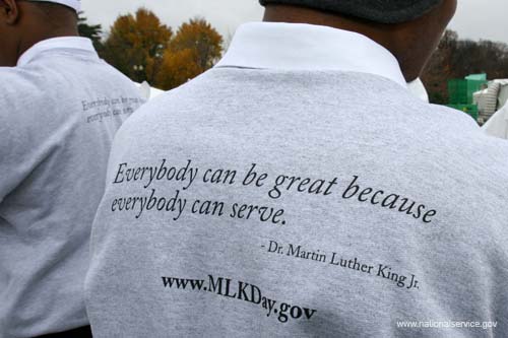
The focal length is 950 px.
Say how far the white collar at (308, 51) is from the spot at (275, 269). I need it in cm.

about 19.9 cm

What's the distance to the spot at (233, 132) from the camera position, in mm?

about 862 mm

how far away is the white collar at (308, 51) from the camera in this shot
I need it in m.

about 0.858 m

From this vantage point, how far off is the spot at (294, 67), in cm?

about 86.7 cm

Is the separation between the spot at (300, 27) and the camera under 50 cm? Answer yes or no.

no

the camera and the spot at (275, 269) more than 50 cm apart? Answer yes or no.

yes

